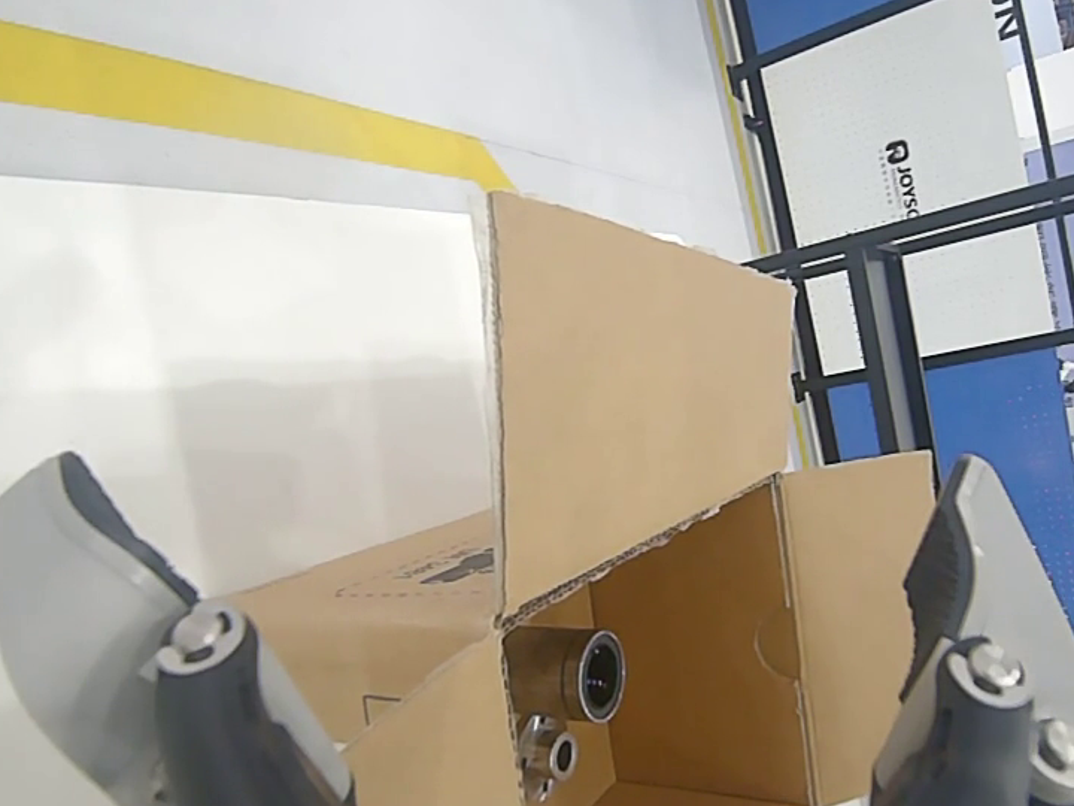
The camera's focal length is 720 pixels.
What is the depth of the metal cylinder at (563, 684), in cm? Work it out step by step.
Real size ≈ 4.8 cm
Edge pixels: (561, 718), (567, 628)
Size in pixels = √((567 − 561)² + (718 − 628)²) = 90 px
Distance from the camera = focal length × real size ÷ size in pixels = 720 × 4.8 ÷ 90 = 38.4 cm
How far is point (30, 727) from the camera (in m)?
0.234
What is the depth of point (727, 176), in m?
2.776
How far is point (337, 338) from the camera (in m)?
0.370
